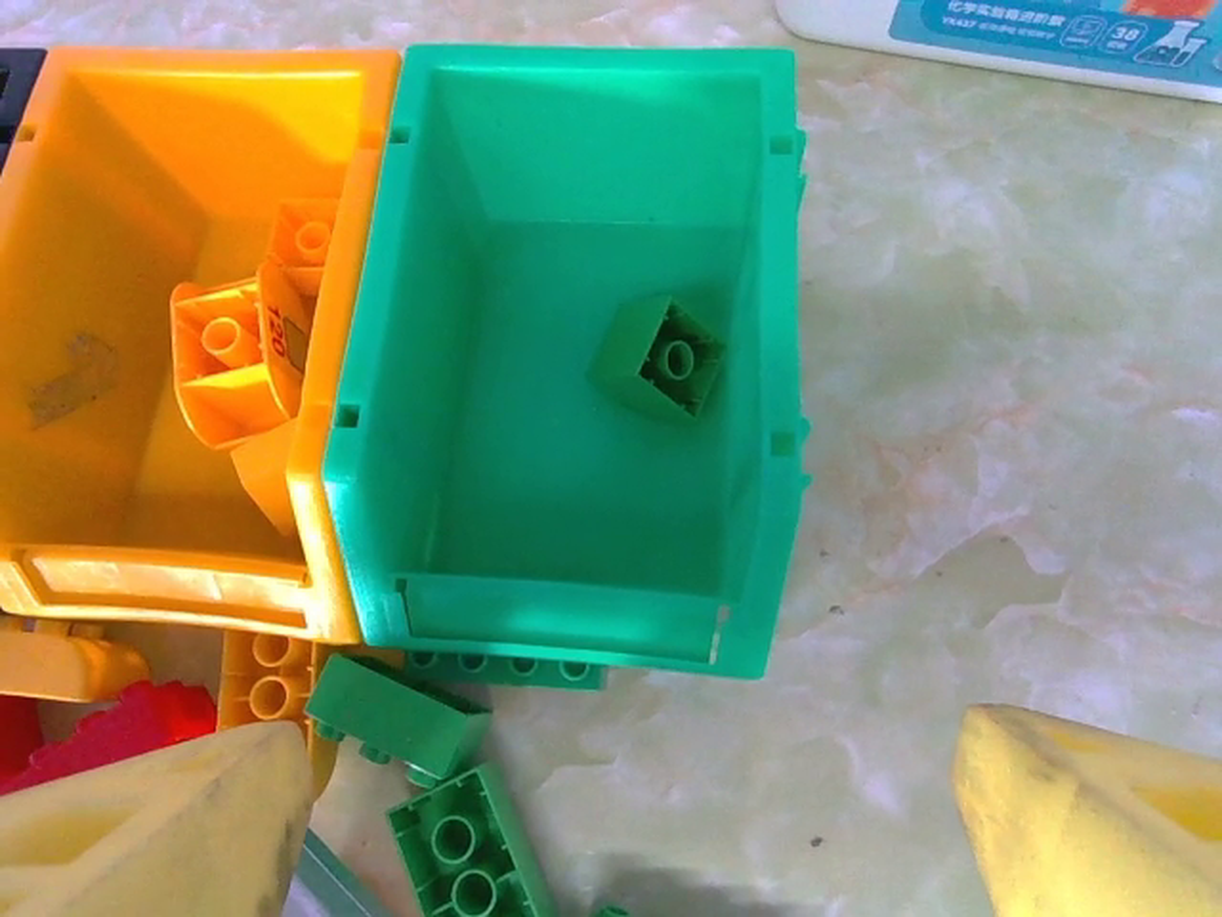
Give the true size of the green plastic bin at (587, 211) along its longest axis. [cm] 18.4 centimetres
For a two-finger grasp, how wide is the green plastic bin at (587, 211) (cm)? 12.0 centimetres
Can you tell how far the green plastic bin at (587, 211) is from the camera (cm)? 28.8 centimetres
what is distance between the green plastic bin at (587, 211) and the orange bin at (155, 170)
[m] 0.162 metres
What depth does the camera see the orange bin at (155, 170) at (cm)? 27.6 centimetres
